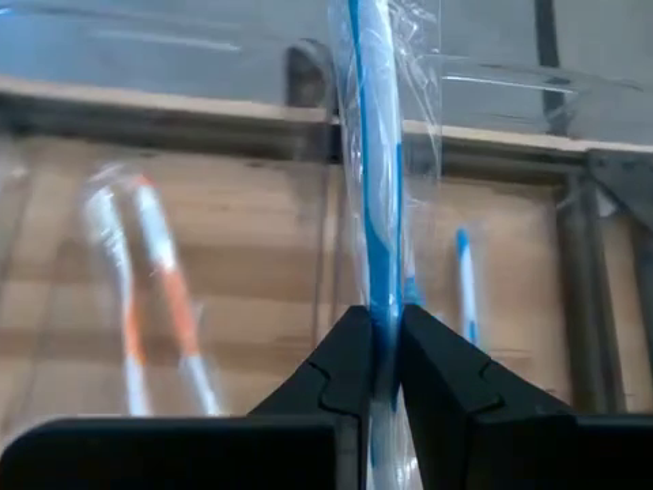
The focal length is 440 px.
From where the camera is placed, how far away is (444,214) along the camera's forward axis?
29.6 centimetres

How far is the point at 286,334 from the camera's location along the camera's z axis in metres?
0.268

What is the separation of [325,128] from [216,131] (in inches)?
2.85

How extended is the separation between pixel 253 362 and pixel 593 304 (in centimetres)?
21.3

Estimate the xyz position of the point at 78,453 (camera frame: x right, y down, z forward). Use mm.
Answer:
(-20, 17, 36)

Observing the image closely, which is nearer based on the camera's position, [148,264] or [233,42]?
[148,264]

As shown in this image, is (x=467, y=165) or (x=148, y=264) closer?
(x=148, y=264)

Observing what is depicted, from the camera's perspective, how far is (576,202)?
29.0cm

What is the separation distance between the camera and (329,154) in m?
0.303

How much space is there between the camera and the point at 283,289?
276 millimetres

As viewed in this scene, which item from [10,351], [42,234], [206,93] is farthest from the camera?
[206,93]

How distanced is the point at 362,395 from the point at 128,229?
0.255 m

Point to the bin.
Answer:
(611, 123)

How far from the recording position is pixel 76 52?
309 millimetres

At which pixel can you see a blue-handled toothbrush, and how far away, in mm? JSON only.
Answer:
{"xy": [377, 204], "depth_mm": 102}

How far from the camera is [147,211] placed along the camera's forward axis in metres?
0.286

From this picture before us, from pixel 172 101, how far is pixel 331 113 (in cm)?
10.6

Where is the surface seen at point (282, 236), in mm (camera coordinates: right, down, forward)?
(-28, -6, 287)

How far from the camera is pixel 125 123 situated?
0.956ft
